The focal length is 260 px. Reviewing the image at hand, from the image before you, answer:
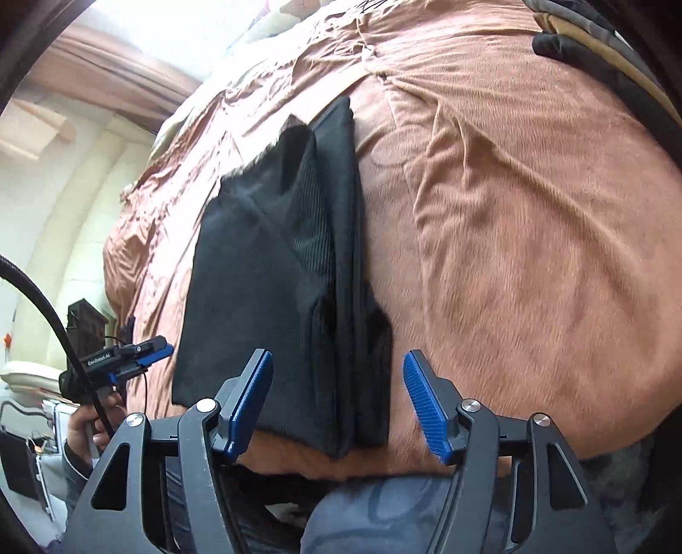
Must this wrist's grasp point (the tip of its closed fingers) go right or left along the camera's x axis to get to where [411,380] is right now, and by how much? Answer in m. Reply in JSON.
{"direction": "right", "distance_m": 0.027}

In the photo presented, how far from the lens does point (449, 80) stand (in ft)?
0.538

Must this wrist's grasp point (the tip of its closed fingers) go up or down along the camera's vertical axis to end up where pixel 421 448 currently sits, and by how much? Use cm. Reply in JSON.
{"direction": "down", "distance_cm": 5.0}

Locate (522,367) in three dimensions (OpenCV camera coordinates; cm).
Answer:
(8.3, 3.6, 9.5)

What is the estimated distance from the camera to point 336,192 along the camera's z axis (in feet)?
0.592

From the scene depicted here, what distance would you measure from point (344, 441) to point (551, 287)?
0.438 ft

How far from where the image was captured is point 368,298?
15.5cm

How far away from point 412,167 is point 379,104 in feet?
0.338

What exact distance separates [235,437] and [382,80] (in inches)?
12.38

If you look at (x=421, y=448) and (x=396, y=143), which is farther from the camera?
(x=396, y=143)

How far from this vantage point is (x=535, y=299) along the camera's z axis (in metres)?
0.100

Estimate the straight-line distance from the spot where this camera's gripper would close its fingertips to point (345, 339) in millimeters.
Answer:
17

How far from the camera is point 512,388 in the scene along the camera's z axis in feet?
0.311

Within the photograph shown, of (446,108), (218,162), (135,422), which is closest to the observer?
(135,422)

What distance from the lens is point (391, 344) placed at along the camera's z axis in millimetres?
143

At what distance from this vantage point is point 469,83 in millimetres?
151

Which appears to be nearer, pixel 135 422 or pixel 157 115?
pixel 135 422

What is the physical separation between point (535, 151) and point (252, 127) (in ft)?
1.440

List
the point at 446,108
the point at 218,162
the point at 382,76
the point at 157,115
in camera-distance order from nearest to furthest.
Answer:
the point at 446,108 < the point at 382,76 < the point at 218,162 < the point at 157,115

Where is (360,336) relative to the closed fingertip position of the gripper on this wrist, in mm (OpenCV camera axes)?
(11, -9, 15)

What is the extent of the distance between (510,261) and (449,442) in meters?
0.094

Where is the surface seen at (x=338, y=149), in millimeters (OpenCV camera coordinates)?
(-1, -112, 196)

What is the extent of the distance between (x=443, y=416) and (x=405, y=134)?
0.623ft

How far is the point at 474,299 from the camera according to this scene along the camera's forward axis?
0.120m

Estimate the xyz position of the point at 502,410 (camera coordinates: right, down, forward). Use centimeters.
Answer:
(7.4, 5.6, 9.4)

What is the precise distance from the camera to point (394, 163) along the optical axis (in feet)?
0.568

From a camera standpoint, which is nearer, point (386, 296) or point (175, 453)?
point (175, 453)
